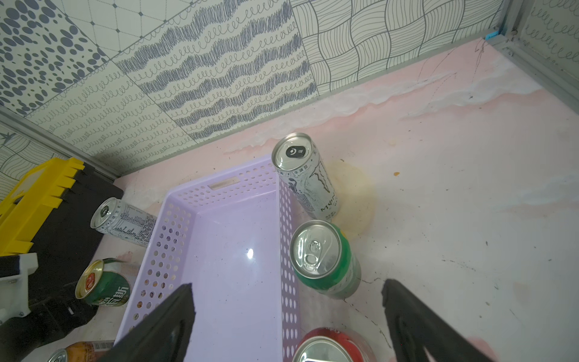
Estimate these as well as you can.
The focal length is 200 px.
In the pointing direction, the distance still to close between the jaws and the lavender basket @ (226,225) is 27 cm.
Measured against the claw, the red can @ (330,344) lies right.
The axial distance from the jaws to the red can @ (330,344) is 3 cm.
In this image, the lavender basket sits on the gripper's left.
